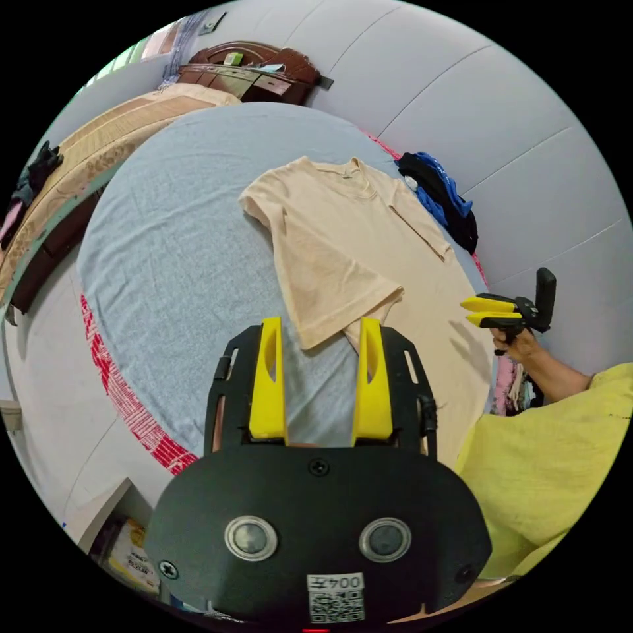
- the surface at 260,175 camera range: 11.1 inches
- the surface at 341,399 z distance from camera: 9.3 inches
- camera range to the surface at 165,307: 6.7 inches
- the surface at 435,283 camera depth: 17.2 inches
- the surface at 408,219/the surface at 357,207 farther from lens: the surface at 408,219
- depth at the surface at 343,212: 13.4 inches
